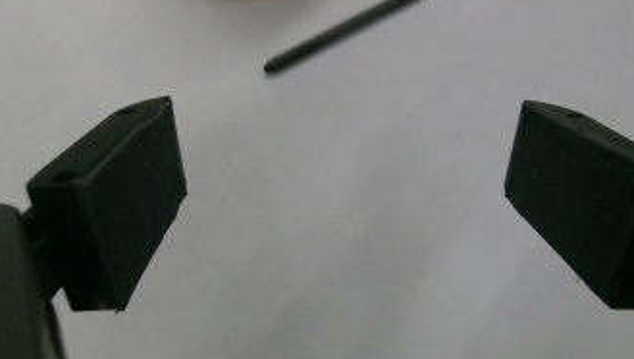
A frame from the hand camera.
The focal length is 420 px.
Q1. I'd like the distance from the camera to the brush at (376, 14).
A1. 9.1 inches

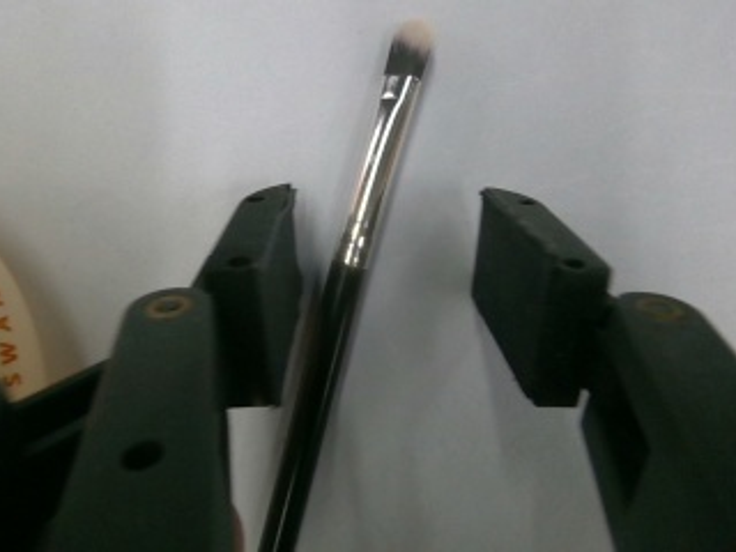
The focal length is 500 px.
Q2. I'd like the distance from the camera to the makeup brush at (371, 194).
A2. 4.3 inches

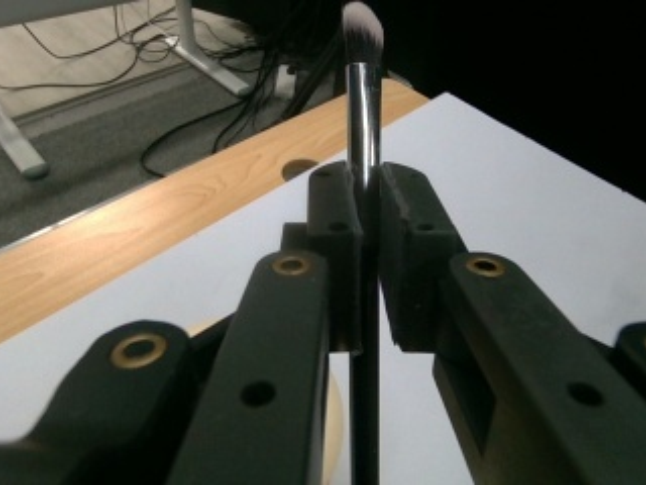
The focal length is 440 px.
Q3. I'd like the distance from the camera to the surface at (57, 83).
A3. 65.8 inches

